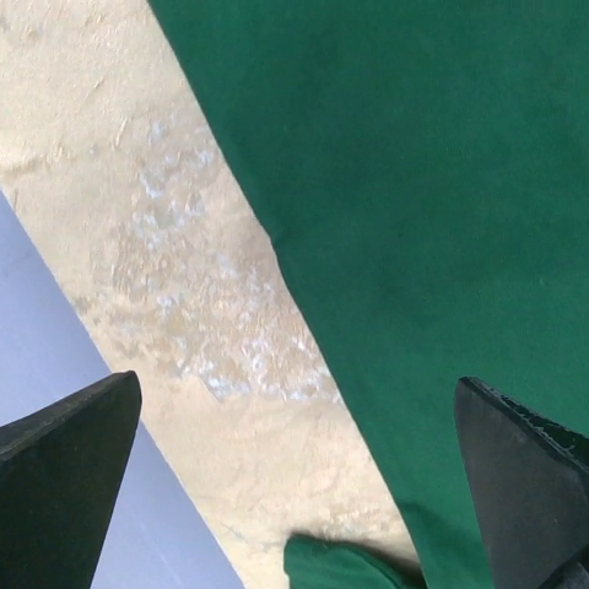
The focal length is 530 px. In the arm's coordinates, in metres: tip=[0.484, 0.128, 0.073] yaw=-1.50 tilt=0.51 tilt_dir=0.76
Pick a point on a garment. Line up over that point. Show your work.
Garment: at (534, 172)
Going straight down, the gripper lands at: (352, 302)
Offset right in the image ~ 0.055 m
Offset up in the image ~ 0.052 m
Image right, in the arm's axes = (cos(yaw), sin(yaw)) = (cos(-1.50), sin(-1.50)) = (0.071, -0.997)
Image up, in the arm's axes = (-sin(yaw), cos(yaw)) = (0.997, 0.071)
Move = offset right * image right + offset up * image up = 0.055 * (0.071, -0.997) + 0.052 * (0.997, 0.071) = (0.056, -0.051) m
New position = tip + move = (0.484, 0.128) + (0.056, -0.051) = (0.540, 0.077) m
Length of the move = sqrt(0.056**2 + (-0.051)**2) = 0.076 m
Already lined up (within 0.02 m)? 0.076 >= 0.02, so no
